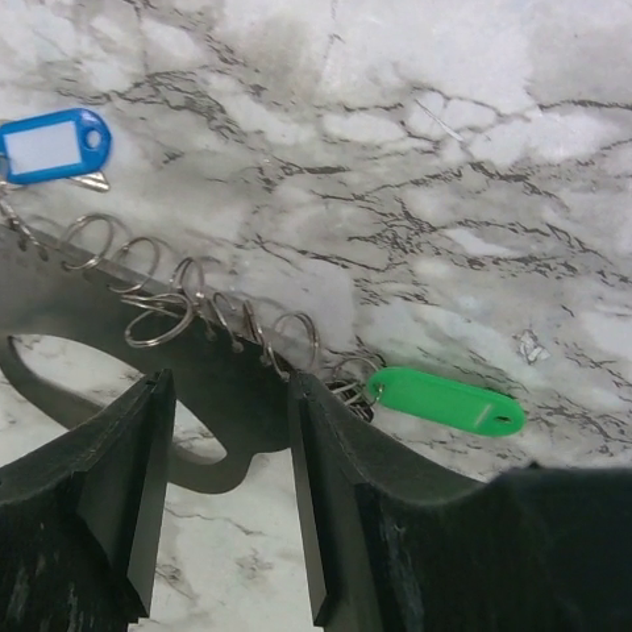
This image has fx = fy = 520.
Counting the blue key at pixel column 50, row 145 and the green key at pixel column 444, row 399, how many lie further left in the image than the green key at pixel column 444, row 399: none or one?
Answer: one
If the green key at pixel column 444, row 399 is tapped gently on its right side as the camera sees it, so it shifts a bit, are the blue key at pixel column 50, row 145 and the green key at pixel column 444, row 399 further apart or closer together afterwards?
Answer: closer together
Compared with the green key at pixel column 444, row 399, does the blue key at pixel column 50, row 145 have more room between it and the photo's top edge?
Answer: no
A curtain is lowered over the photo from its top edge. Which of the blue key at pixel column 50, row 145 or the green key at pixel column 444, row 399 gets covered first?
Answer: the blue key
